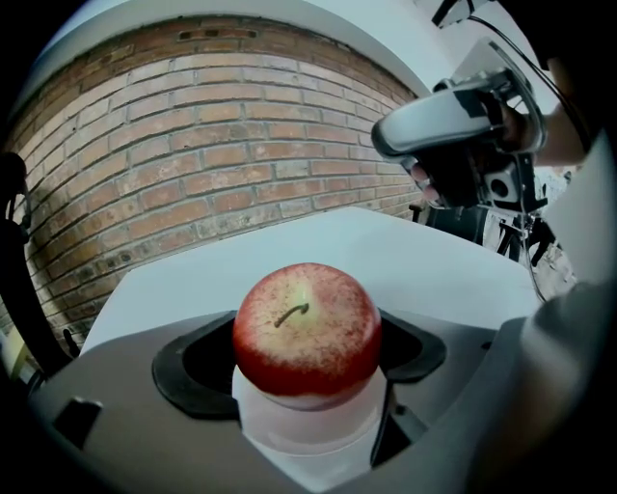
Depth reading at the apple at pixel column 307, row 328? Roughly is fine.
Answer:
Approximately 73 millimeters
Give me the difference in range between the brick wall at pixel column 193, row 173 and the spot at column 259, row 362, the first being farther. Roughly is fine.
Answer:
Approximately 202 millimeters
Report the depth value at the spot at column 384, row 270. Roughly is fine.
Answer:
Approximately 215 millimeters
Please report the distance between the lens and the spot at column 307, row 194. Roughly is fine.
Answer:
Approximately 449 millimeters
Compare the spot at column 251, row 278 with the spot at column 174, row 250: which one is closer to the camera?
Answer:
The spot at column 251, row 278
